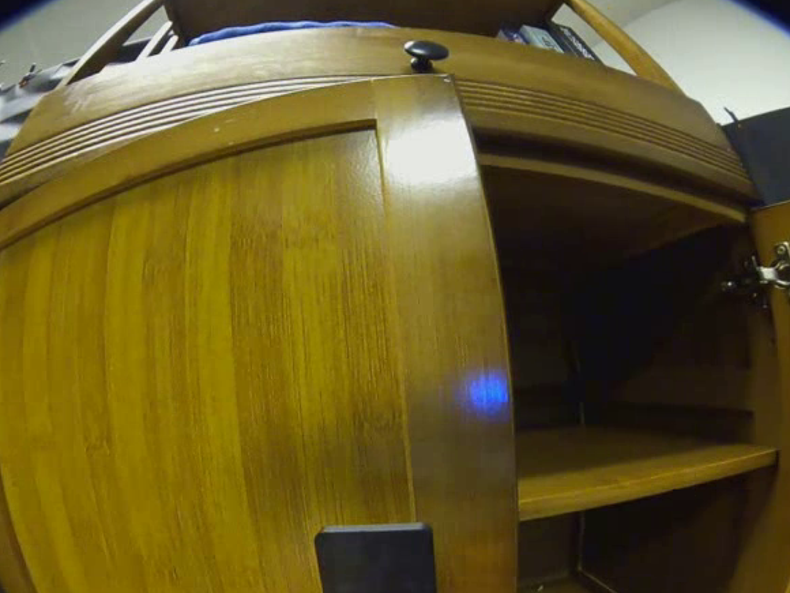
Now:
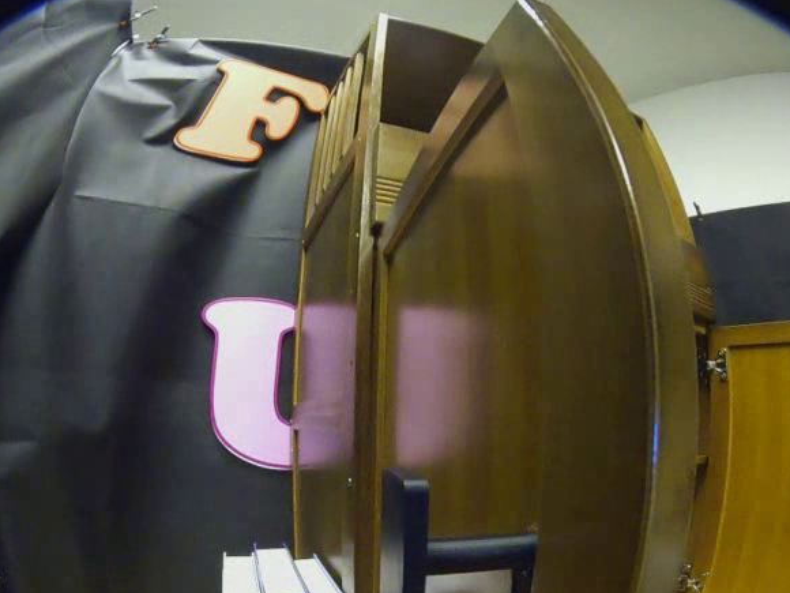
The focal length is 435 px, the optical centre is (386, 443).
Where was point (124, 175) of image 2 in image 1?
hidden
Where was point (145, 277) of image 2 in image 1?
hidden
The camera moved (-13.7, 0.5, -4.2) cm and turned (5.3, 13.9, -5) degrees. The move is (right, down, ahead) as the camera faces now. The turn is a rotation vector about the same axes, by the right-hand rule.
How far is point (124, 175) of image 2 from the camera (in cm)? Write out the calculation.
In image 1: hidden, so can't triangulate
Depth by eye: about 40.2 cm
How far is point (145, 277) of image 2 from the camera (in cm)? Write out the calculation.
In image 1: hidden, so can't triangulate
Depth by eye: about 44.8 cm
